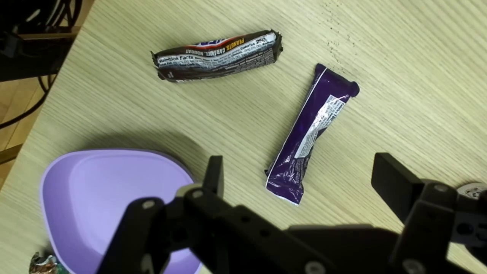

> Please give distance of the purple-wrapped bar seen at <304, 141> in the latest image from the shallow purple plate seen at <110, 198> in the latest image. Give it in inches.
Just about 9.6 inches.
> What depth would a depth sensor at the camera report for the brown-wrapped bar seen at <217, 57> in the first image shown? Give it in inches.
Looks like 10.5 inches.
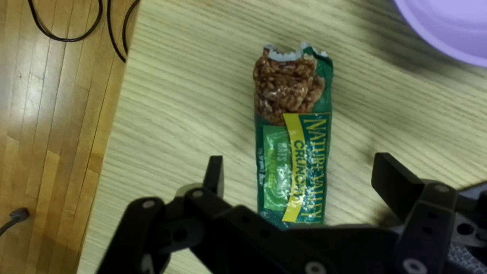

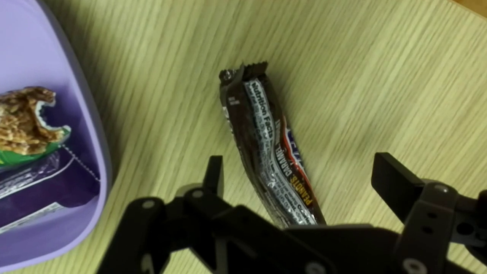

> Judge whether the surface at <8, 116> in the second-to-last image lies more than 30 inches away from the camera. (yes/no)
Yes.
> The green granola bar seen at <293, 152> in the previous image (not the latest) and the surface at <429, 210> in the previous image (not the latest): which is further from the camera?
The green granola bar seen at <293, 152> in the previous image (not the latest) lies farther out.
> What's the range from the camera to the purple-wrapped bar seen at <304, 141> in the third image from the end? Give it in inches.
Around 10.8 inches.
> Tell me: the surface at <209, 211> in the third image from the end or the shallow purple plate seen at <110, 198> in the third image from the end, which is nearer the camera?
Looks like the surface at <209, 211> in the third image from the end.
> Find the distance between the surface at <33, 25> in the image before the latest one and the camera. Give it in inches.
38.1 inches, roughly.
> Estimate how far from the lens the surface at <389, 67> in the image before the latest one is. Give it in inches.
The surface at <389, 67> in the image before the latest one sits about 6.0 inches away.
